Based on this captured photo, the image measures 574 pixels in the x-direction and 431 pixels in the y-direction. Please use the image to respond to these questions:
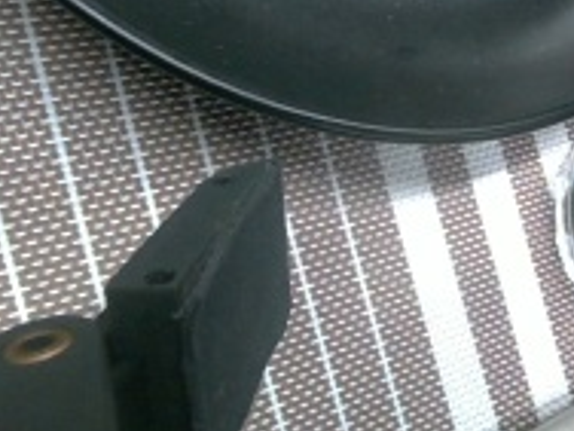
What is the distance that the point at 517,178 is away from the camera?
0.536 ft

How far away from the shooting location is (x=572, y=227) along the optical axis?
160mm

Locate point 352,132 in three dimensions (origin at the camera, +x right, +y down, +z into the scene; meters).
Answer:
(0.012, -0.015, 0.123)

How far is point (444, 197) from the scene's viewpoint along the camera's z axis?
0.16 m

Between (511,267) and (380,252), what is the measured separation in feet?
0.12

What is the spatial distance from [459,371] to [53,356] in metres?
0.11

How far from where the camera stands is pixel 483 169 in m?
0.16

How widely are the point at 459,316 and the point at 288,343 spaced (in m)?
0.04

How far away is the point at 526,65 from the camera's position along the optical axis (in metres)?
0.14

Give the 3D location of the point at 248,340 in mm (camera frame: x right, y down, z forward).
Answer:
(-4, 16, 87)

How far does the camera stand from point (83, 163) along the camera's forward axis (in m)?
0.14

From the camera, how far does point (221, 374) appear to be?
7.9cm

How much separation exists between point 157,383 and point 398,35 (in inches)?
3.84

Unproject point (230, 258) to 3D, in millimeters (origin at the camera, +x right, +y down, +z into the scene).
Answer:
(-6, 5, 80)

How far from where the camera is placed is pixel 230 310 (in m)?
0.08

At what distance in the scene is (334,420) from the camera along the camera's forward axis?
0.15 metres

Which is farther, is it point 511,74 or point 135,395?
point 511,74

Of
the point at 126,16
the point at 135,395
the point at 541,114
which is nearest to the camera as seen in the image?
the point at 135,395

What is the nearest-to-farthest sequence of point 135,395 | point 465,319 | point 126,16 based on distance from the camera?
point 135,395 < point 126,16 < point 465,319

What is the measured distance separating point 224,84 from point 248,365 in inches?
1.99

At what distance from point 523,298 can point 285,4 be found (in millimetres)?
91

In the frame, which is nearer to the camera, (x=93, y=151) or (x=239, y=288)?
(x=239, y=288)
